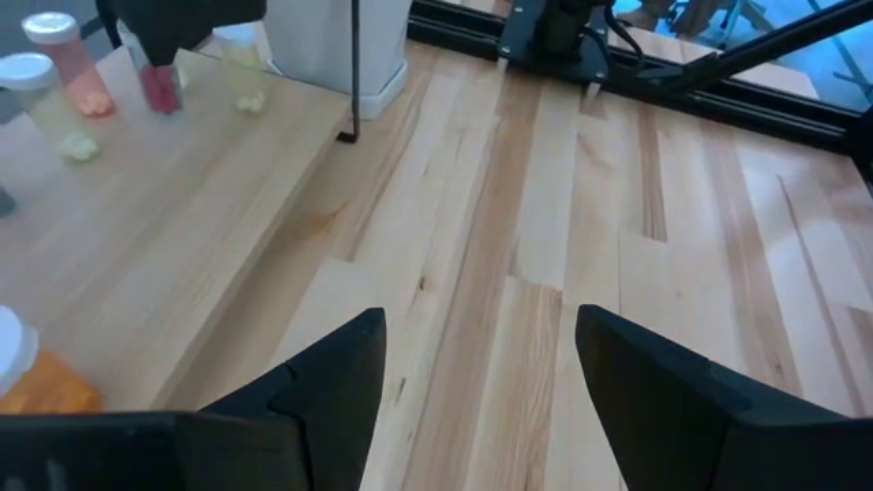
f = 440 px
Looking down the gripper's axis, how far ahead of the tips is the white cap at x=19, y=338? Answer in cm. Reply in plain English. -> That'd be 3.5cm.
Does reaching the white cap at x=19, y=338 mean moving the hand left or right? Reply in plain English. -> My answer: left.
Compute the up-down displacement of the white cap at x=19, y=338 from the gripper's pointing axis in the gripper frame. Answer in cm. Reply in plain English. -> Go 2.6cm down.
